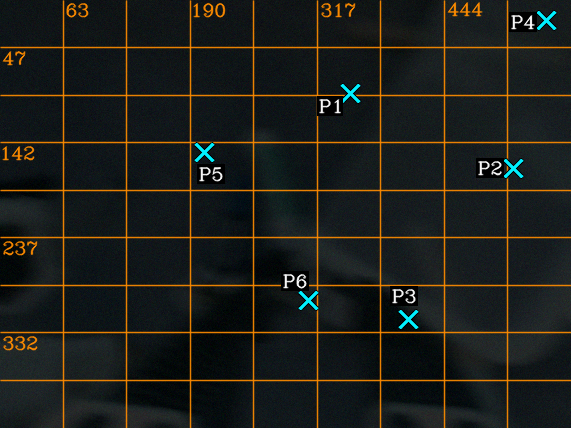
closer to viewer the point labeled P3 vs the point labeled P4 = The point labeled P3
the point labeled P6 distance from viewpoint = 224 mm
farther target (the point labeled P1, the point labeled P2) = The point labeled P1
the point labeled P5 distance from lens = 277 mm
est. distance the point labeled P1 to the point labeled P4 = 122 mm
